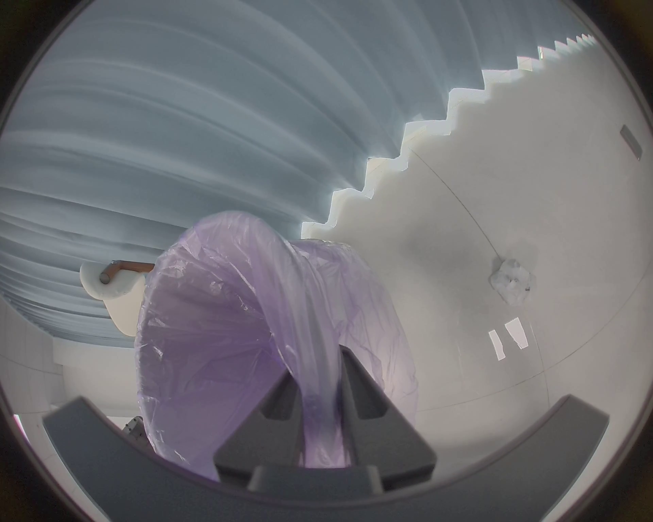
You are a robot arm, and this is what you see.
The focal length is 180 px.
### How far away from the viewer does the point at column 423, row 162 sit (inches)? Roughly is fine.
Around 19 in.

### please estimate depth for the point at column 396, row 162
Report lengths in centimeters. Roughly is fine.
Around 56 cm.

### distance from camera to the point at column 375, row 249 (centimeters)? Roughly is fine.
Around 57 cm.

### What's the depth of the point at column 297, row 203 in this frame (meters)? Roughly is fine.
Around 0.60 m.

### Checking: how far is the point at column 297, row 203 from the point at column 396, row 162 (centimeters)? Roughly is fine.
Around 38 cm.

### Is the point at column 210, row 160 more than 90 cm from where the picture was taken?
No.

